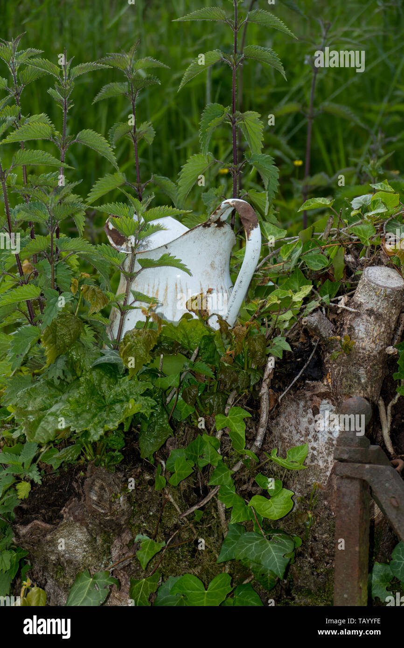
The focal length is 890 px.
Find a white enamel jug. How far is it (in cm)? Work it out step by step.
Location: (198, 260)
Edges: (111, 312), (260, 234)
Span in pixels = √((260 - 111)² + (312 - 234)²) = 168 px
Real span ≈ 24.0 cm
Distance from the camera = focal length · real span / span in pixels = 890 · 24.0 / 168 = 127.1 cm
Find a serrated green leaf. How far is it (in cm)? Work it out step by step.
Location: (192, 173)
Edges: (178, 200), (208, 153)
Span in pixels = √((208 - 178)² + (200 - 153)²) = 56 px
Real span ≈ 8.5 cm
Distance from the camera = focal length · real span / span in pixels = 890 · 8.5 / 56 = 135.1 cm
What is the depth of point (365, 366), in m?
1.172
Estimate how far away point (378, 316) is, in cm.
117.6
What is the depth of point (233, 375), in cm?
118.8
